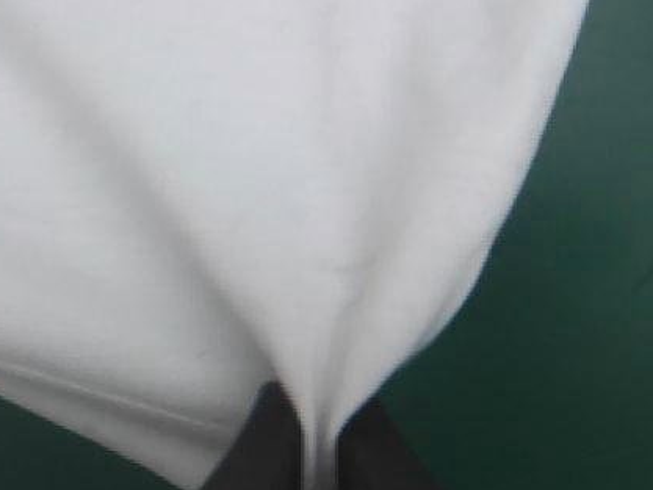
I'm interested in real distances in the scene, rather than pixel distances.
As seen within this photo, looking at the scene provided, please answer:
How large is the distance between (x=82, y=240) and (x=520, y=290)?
107 mm

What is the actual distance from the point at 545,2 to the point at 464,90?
26mm

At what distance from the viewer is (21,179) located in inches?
7.36

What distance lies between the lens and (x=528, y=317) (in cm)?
19.3

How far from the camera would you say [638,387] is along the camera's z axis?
0.193 m

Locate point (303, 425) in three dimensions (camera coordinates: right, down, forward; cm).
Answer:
(-0.3, 2.4, 10.4)

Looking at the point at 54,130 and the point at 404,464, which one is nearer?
the point at 404,464

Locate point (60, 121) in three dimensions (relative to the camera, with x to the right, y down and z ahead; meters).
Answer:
(-0.065, -0.030, 0.187)

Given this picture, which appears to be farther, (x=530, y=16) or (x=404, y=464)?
(x=530, y=16)

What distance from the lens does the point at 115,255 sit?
183 millimetres

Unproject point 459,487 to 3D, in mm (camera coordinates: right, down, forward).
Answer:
(35, 64, 206)

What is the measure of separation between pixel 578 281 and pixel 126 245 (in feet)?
0.358

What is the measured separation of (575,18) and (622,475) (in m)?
0.112

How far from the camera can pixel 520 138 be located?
0.582 ft

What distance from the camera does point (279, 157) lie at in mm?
180

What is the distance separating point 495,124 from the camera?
17.6 centimetres

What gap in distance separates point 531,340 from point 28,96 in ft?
0.452

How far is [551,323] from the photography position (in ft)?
0.633

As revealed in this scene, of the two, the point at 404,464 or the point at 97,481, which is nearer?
the point at 404,464

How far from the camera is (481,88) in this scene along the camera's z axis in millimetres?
177
